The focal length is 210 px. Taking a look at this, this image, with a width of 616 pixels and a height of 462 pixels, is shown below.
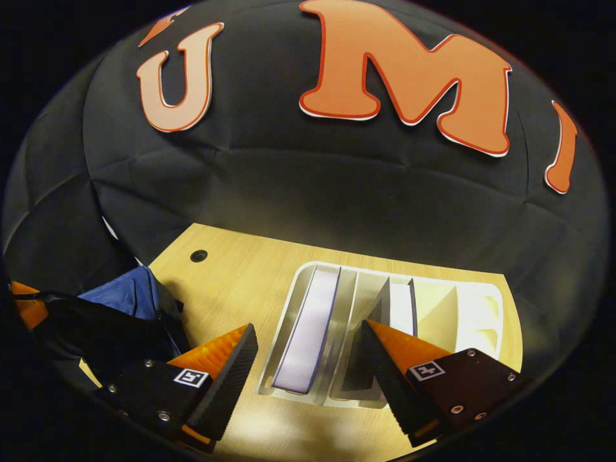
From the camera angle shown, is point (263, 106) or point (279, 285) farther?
point (279, 285)

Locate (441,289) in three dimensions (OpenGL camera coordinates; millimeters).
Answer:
(225, -109, -281)

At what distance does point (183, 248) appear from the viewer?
573mm

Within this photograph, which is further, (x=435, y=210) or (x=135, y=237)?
(x=135, y=237)

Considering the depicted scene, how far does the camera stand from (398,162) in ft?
1.058

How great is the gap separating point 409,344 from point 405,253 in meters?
0.458

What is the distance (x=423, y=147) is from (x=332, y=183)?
19.4 centimetres

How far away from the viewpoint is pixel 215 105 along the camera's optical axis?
301 mm

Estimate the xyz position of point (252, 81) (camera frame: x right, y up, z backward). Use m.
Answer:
(-0.092, 0.295, -0.259)

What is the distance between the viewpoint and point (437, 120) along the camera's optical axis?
0.764 feet

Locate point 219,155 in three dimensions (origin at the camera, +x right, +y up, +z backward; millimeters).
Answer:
(-195, 191, -401)

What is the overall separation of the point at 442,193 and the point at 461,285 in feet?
0.663

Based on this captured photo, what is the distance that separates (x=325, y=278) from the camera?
0.712 ft

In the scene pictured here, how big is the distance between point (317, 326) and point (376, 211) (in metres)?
0.326

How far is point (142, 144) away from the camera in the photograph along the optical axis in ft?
1.179

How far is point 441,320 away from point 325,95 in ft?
1.497

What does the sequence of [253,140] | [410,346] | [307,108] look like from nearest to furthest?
[410,346] < [307,108] < [253,140]

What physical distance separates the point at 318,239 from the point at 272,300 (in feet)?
0.726

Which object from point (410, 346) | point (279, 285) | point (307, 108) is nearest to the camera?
point (410, 346)

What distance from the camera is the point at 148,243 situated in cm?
57.0

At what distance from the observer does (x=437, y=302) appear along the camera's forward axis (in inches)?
11.76

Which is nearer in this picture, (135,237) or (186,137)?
(186,137)

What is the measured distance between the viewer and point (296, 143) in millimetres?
344
